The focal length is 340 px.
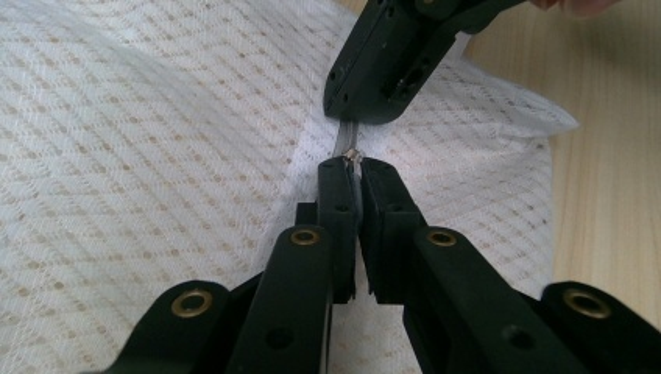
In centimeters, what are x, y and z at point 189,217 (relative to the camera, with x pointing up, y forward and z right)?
(-0.9, 10.4, -4.4)

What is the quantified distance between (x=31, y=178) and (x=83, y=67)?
3.8 centimetres

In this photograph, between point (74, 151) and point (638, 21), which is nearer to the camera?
point (74, 151)

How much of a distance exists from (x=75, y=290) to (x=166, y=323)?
63mm

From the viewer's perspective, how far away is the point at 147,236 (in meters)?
0.101

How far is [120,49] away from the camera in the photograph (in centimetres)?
11.4

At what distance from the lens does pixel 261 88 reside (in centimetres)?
12.2

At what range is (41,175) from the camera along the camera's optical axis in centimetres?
9.9

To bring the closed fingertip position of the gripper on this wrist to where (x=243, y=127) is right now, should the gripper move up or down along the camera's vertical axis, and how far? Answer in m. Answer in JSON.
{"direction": "up", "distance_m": 0.023}

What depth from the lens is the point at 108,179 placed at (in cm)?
10.2

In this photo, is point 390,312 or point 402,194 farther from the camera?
point 390,312

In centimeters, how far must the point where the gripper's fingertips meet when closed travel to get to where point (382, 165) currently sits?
2.3

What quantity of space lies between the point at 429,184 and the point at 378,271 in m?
0.059

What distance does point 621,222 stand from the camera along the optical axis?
0.433ft

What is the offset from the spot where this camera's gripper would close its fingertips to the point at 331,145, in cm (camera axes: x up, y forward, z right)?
(1.7, 0.7, -1.0)

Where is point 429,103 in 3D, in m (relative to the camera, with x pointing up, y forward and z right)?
(0.033, 0.132, 0.039)

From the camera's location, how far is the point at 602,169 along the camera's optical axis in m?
0.139

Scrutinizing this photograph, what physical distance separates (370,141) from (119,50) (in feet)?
0.299

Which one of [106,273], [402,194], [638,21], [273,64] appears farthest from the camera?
[638,21]

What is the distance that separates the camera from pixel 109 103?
108 millimetres

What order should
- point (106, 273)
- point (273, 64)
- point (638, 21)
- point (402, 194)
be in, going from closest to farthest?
point (402, 194) < point (106, 273) < point (273, 64) < point (638, 21)

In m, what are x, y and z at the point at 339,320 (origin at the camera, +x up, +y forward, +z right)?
(-0.040, 0.101, 0.002)

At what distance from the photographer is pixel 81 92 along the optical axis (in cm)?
10.6

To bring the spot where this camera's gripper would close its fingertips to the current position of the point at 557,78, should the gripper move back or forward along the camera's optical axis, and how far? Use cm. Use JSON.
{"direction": "forward", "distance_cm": 4.0}

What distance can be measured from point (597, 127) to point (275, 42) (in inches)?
5.58

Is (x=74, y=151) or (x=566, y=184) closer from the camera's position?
(x=74, y=151)

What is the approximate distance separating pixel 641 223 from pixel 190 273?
6.63 inches
